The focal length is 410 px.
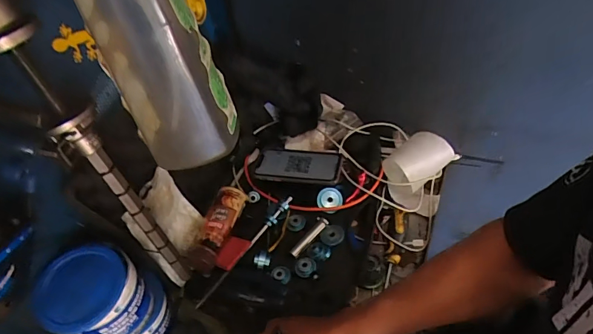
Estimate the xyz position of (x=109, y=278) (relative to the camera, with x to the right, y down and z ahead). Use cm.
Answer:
(-22.3, 13.3, 49.1)

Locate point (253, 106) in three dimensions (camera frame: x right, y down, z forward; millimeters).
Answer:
(-84, -120, 811)

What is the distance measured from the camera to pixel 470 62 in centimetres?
67.1

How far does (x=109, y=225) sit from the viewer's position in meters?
0.518

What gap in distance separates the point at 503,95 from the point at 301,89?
35.2 cm

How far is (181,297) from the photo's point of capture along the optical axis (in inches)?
24.15

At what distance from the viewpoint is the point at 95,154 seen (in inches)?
17.66

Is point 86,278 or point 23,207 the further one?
point 86,278

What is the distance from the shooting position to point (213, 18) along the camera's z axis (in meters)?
0.677

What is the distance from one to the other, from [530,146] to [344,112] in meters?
0.345

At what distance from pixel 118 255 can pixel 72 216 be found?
74 mm

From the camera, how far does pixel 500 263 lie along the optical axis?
0.418m

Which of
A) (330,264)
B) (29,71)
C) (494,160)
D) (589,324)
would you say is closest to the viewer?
(589,324)

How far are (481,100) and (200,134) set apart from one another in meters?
0.611

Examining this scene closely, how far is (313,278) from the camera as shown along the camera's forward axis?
595mm

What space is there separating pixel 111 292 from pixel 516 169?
28.40 inches

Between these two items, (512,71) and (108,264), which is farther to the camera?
(512,71)

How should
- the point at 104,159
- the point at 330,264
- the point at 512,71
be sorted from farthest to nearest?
1. the point at 512,71
2. the point at 330,264
3. the point at 104,159

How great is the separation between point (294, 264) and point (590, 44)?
0.582 m

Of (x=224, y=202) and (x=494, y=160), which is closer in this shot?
(x=224, y=202)

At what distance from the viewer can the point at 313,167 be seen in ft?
2.318

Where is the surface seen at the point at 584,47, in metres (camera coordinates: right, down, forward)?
(0.461, -0.191, 0.656)

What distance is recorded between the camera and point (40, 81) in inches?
15.60
